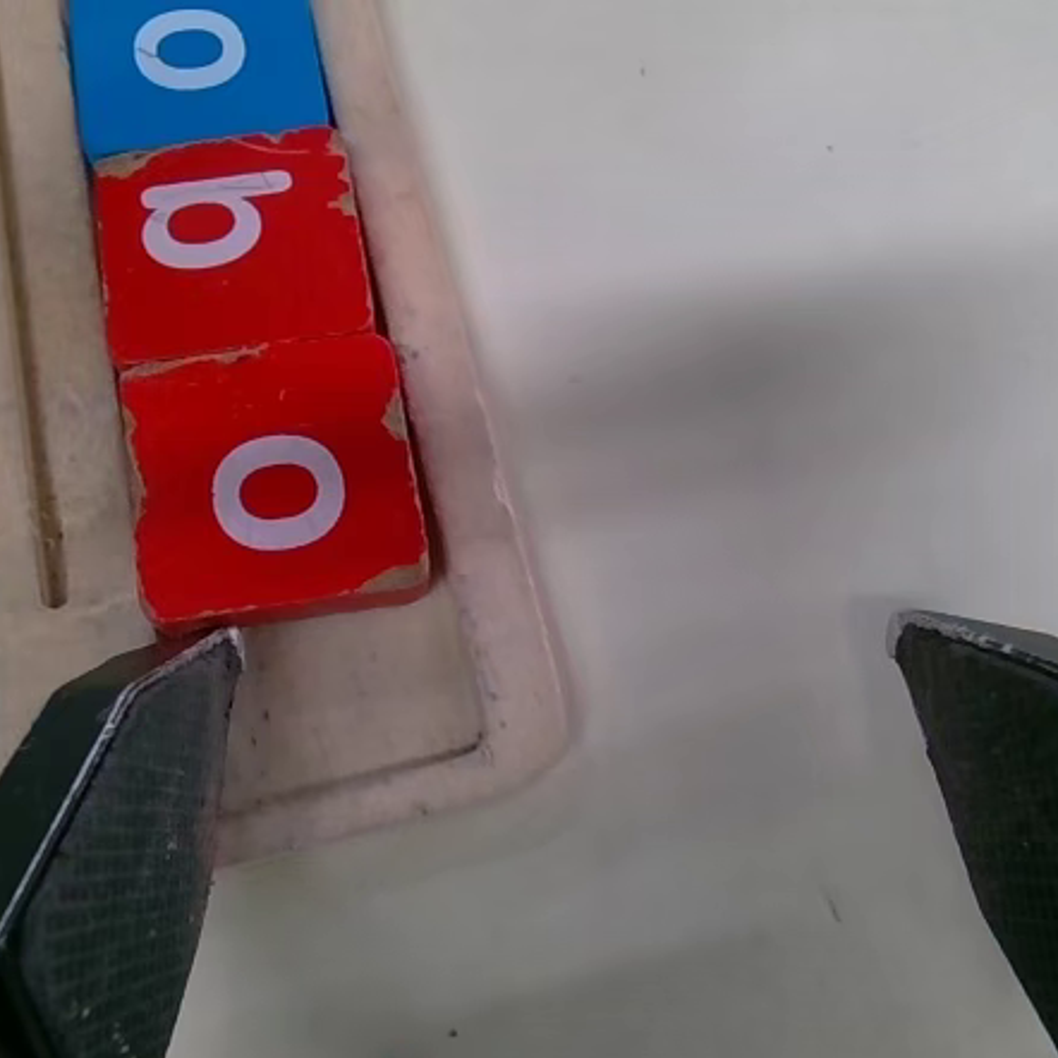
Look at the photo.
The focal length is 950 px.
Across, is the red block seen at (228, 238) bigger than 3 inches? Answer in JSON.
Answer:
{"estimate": false}
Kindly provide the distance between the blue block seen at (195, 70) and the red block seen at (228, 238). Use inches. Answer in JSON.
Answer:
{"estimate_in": 1.1}
